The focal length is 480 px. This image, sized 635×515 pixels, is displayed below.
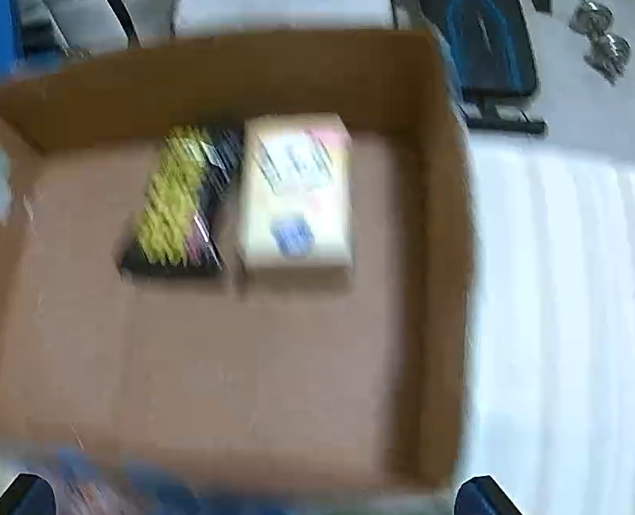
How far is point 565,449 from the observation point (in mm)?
268

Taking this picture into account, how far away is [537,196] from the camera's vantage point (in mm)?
331

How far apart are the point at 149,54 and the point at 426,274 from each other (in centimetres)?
21.9

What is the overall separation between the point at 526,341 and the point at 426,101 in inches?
6.55

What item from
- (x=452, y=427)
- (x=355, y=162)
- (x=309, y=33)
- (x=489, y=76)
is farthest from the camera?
(x=489, y=76)

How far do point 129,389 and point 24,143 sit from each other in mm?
229

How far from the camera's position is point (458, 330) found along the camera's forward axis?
0.202 metres

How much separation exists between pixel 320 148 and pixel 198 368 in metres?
0.158

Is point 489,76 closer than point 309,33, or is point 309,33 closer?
point 309,33

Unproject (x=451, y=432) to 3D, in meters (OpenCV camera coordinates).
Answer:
(0.058, 0.071, 0.189)

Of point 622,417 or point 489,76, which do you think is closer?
point 622,417

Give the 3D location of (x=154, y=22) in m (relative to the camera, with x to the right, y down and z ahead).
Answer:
(-0.467, -0.750, 1.309)

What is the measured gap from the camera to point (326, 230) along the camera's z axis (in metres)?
0.270

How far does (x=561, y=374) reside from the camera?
0.286 metres

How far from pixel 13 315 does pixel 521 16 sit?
133.9 centimetres

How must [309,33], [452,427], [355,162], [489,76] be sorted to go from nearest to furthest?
[452,427]
[309,33]
[355,162]
[489,76]

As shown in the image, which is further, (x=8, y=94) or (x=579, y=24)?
(x=579, y=24)

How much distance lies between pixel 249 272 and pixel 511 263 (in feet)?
0.582

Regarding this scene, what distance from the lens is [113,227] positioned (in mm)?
339

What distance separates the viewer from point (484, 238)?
12.74 inches

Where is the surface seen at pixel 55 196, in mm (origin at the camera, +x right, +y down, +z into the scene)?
(-212, -58, 356)

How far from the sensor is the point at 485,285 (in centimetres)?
31.2

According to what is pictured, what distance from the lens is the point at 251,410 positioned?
284 mm
